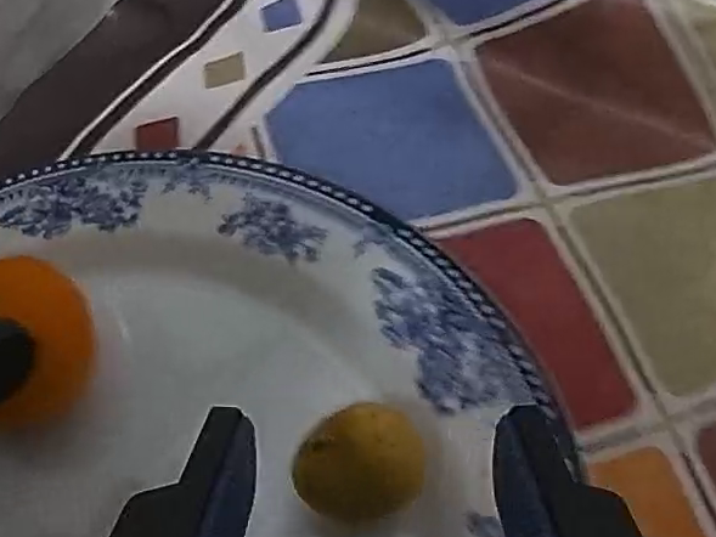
1. Given that the small yellow-brown fruit at pixel [361, 465] won't move, must the orange at pixel [37, 326] go left or right to reach it?
Right
2. Is the small yellow-brown fruit at pixel [361, 465] over 12 mm wide? Yes or no?
Yes
3. In the image, to move the orange at pixel [37, 326] to the small yellow-brown fruit at pixel [361, 465], is the direction down or up?
Down
